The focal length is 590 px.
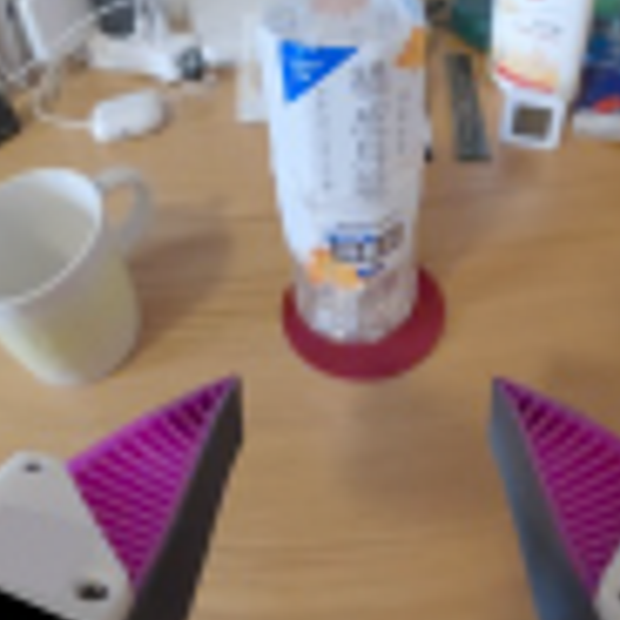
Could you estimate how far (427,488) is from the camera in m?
0.248

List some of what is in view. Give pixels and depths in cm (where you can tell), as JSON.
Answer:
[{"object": "water bottle", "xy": [353, 111]}, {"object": "cup", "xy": [43, 266], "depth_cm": 31.9}]

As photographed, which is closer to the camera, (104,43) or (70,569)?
(70,569)

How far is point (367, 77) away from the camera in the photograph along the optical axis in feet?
0.577

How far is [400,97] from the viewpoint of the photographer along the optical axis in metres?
0.189

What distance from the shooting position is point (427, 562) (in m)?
0.227

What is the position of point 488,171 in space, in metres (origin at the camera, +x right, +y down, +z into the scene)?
(0.116, -0.087, 0.363)

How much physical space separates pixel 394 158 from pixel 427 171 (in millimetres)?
170

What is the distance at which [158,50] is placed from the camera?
0.450 meters

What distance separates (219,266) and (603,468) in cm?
26.5

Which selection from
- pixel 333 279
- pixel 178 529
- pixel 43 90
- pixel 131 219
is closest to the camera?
pixel 178 529

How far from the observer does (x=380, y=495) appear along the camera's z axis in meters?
0.249

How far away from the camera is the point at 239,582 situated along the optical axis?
230 mm

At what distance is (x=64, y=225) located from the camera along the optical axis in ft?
0.996

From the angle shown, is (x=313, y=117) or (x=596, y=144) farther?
(x=596, y=144)

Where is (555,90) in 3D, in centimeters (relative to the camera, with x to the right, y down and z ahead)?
(17.9, -15.3, 38.0)

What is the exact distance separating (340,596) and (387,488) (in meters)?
0.054

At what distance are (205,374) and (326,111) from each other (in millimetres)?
159
